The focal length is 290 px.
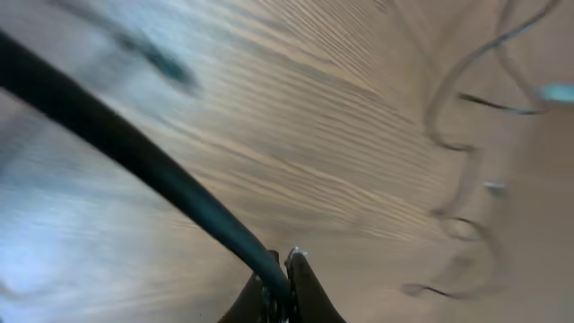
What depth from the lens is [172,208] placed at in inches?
10.75

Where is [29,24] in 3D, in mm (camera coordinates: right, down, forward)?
(-161, -86, 180)

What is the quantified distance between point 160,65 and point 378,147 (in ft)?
0.984

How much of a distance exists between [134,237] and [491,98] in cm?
64.4

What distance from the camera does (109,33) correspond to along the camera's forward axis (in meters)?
0.204

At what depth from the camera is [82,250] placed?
241 millimetres

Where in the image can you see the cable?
(153, 166)

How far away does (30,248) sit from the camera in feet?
0.721

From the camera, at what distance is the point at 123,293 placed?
0.273 metres

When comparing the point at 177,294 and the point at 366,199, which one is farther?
the point at 366,199

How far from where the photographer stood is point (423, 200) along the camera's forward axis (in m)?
0.545

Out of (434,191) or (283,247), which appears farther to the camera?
(434,191)

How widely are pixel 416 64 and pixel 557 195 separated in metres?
0.577

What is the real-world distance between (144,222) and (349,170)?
25.5 centimetres

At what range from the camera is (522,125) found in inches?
27.52

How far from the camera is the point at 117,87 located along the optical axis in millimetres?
217

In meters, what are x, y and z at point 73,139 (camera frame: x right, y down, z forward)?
(-0.157, -0.017, 0.212)

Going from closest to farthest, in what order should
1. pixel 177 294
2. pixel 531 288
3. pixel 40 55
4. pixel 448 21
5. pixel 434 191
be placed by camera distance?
pixel 40 55
pixel 177 294
pixel 448 21
pixel 434 191
pixel 531 288
